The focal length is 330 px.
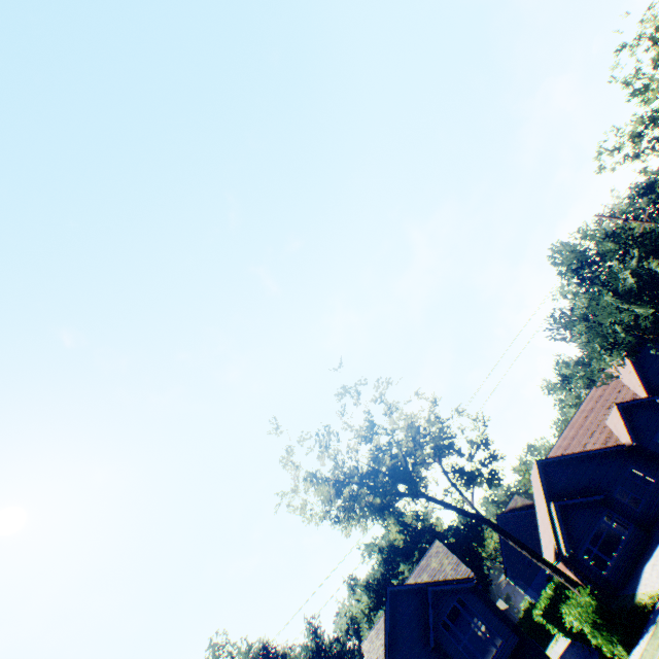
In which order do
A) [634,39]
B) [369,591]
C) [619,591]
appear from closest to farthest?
[619,591], [634,39], [369,591]

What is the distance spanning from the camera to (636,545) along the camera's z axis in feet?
74.1

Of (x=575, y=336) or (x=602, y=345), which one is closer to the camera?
(x=602, y=345)

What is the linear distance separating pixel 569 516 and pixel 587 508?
1420mm

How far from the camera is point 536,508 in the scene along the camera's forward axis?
31.2 metres

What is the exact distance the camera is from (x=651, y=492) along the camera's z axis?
24734 mm

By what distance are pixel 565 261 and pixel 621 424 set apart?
14266 millimetres

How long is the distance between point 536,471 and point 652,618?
13.8 meters

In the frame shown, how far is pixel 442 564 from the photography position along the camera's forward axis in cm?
2894

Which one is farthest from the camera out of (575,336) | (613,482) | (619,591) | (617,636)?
(575,336)

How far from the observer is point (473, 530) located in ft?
202

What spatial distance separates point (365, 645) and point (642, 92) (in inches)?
2557

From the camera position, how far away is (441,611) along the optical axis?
2427 cm

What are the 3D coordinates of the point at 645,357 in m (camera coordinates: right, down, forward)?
(29.09, 2.61, 30.38)

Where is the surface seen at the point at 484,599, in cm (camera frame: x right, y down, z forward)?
(1157, 2017, 2459)

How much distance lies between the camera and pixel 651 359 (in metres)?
30.1

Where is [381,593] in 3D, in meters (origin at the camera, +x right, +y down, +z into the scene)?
(8.98, 45.61, 56.91)

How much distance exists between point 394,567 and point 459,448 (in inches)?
1856

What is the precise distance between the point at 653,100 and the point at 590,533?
4729 cm

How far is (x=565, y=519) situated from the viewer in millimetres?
24750

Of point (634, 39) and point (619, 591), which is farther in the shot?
point (634, 39)

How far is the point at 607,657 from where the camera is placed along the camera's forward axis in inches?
675

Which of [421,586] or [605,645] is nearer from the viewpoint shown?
[605,645]
